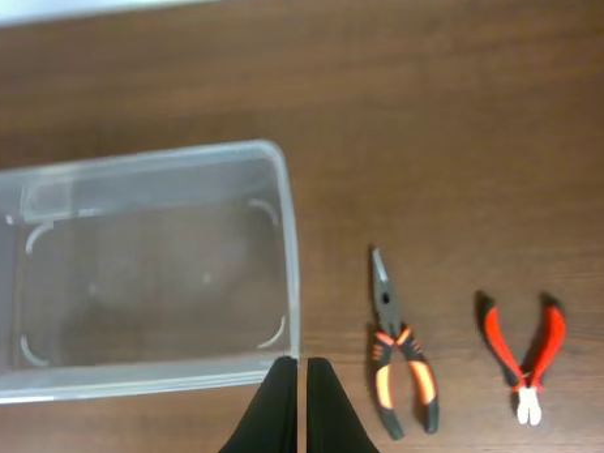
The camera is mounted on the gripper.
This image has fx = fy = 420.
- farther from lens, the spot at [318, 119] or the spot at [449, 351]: The spot at [318, 119].
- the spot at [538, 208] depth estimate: 41.4cm.
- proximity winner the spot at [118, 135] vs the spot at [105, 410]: The spot at [105, 410].
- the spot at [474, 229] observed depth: 41.5cm.
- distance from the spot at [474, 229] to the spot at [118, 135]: 39.4cm.
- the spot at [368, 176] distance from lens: 43.6cm.
